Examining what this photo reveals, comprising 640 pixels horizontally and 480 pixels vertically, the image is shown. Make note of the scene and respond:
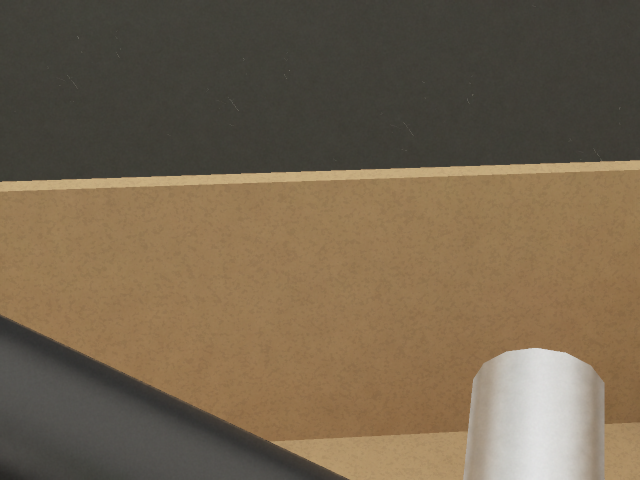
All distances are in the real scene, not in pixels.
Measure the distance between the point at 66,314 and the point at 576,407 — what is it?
0.374 feet

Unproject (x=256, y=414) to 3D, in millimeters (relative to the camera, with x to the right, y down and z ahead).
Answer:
(-15, 42, 278)

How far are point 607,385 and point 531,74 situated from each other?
361 millimetres

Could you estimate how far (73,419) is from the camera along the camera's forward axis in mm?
165

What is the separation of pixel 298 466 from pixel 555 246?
4.06 inches

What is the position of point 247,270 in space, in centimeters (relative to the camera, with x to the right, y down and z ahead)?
(-1.6, 0.7, 25.7)

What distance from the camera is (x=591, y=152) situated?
630 millimetres

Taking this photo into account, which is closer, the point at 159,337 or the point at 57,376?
the point at 57,376

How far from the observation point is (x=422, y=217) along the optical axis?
254mm

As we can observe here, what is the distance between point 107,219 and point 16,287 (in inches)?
1.06

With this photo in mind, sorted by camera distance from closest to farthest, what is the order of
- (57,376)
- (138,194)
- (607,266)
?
1. (57,376)
2. (138,194)
3. (607,266)

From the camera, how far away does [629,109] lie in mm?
612

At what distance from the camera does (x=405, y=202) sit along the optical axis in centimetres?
25.1

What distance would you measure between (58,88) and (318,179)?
1.655ft

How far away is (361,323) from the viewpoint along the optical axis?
0.267m

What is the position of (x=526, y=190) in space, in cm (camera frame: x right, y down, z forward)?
(4.5, -1.1, 25.2)

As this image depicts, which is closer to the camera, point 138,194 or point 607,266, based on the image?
point 138,194

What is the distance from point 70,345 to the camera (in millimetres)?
263

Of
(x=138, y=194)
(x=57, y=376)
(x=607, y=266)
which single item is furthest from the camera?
(x=607, y=266)

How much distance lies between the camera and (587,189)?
25.4 centimetres

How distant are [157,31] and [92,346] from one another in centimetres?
44.0

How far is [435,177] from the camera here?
24.9cm
